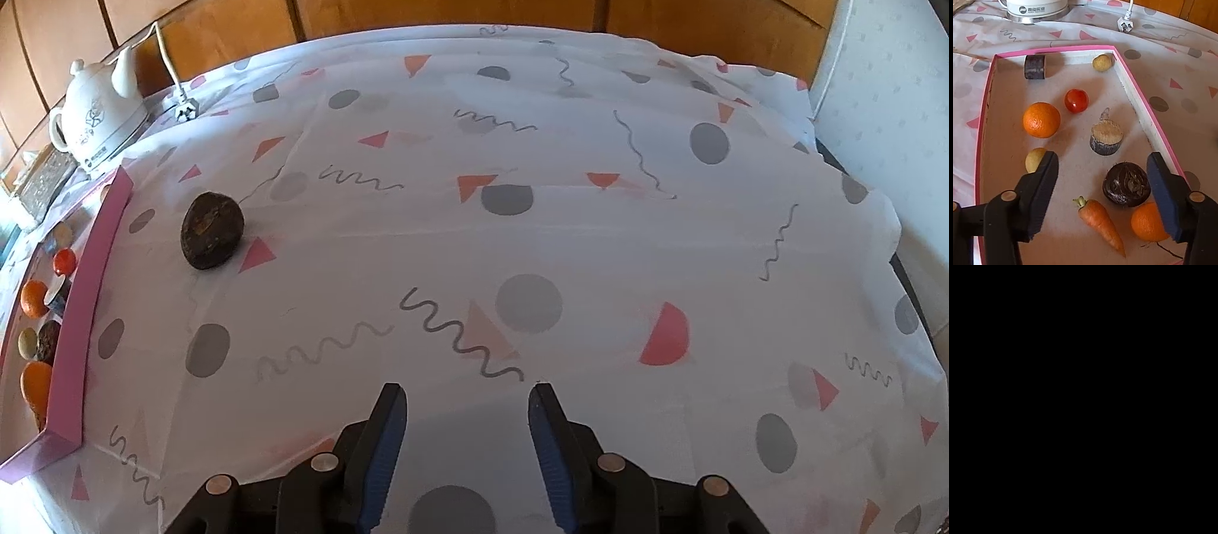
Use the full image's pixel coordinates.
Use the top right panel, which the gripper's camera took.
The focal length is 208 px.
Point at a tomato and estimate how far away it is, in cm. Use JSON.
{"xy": [1077, 100], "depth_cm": 23.9}
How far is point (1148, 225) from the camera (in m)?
0.139
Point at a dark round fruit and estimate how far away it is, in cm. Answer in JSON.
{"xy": [1126, 185], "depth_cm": 17.3}
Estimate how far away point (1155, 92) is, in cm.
30.5
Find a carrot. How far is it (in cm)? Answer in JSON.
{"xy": [1102, 226], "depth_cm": 15.2}
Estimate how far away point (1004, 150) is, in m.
0.202
